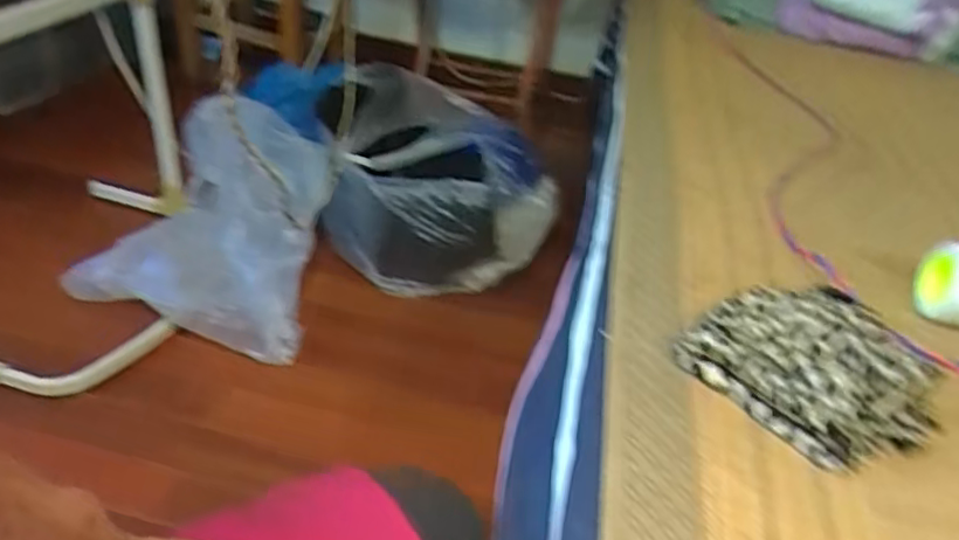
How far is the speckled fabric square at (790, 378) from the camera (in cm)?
48.9
